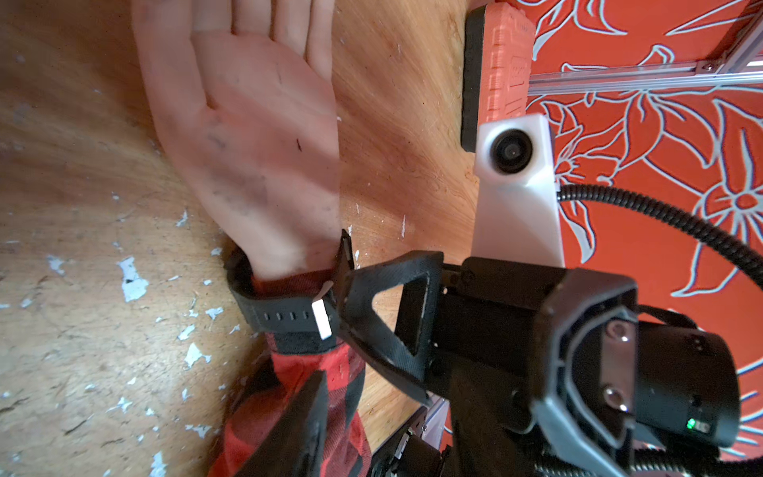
1. Could you tell me how far to the left or right the sleeve located at (x=289, y=367) is from the fingers? I need it in millimeters.
left 55
2. Would the sleeve located at (x=289, y=367) remain out ahead of the end effector after it moves 24 mm forward? Yes or no?
yes
3. Where's the watch located at (x=285, y=318) relative to the claw, left or right?
left
